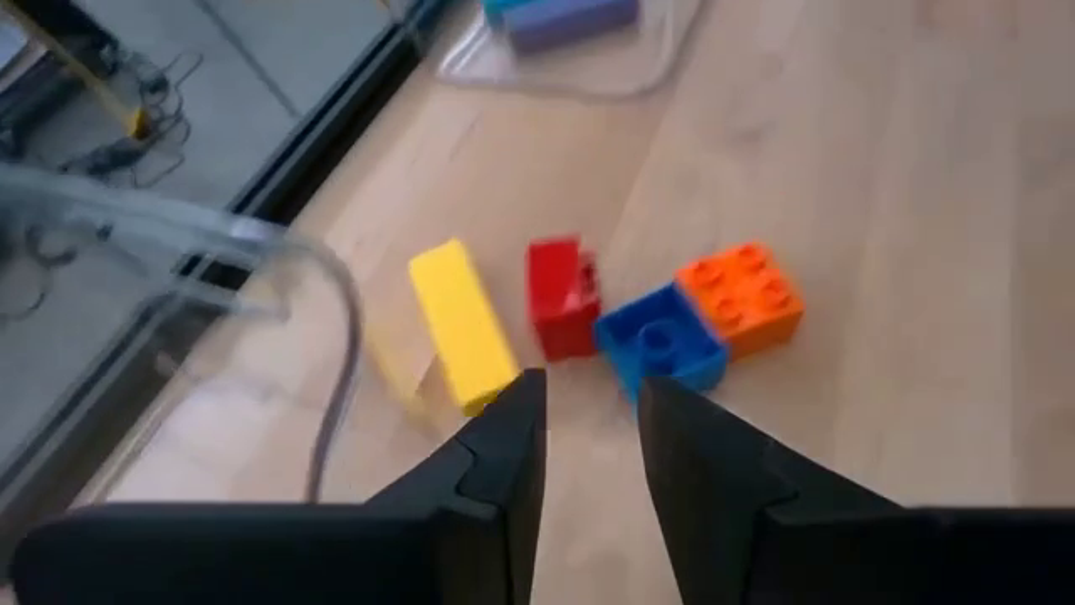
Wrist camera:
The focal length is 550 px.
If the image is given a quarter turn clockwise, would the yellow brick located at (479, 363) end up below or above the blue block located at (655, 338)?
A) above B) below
A) above
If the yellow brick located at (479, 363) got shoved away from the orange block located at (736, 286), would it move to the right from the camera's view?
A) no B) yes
A) no
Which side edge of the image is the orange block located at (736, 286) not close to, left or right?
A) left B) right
A) left
